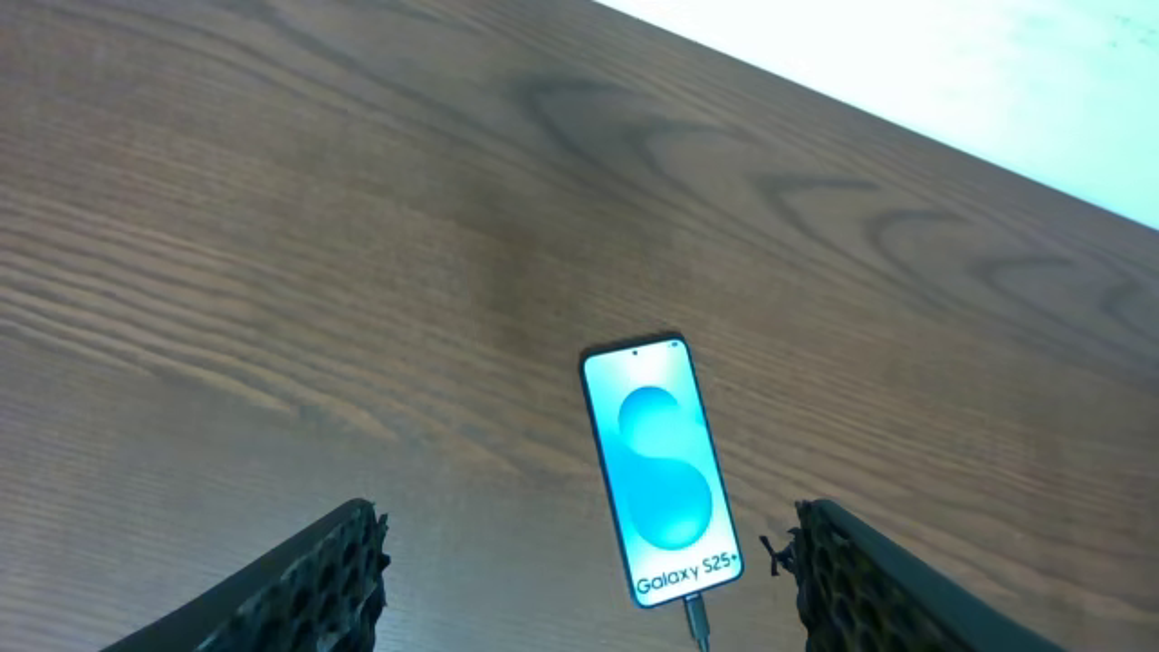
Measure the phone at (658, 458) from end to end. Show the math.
Actual size ≈ 15.9 cm
Edges: (632, 340), (689, 592)
Size in pixels = √((689 - 632)² + (592 - 340)²) = 258 px
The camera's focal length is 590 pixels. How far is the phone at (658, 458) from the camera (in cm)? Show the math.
Depth = focal length × actual size / size in pixels = 590 × 15.9 / 258 = 36.4 cm
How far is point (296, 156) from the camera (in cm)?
36.6
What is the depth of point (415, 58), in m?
0.400
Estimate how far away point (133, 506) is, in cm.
30.6
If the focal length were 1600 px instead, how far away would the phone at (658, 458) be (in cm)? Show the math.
Depth = focal length × actual size / size in pixels = 1600 × 15.9 / 258 = 98.6 cm
